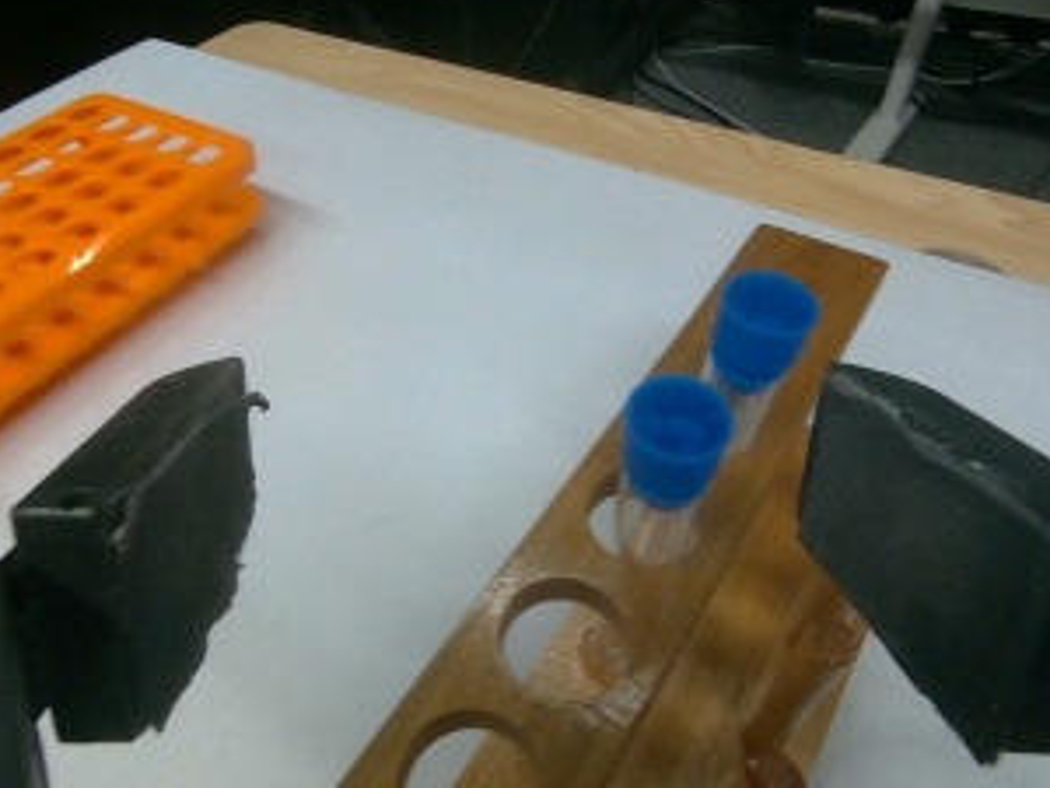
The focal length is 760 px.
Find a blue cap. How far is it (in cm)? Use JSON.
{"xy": [680, 425], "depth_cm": 11.8}
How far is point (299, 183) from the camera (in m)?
0.409
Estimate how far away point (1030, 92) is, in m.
1.602
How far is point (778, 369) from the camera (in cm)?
13.6
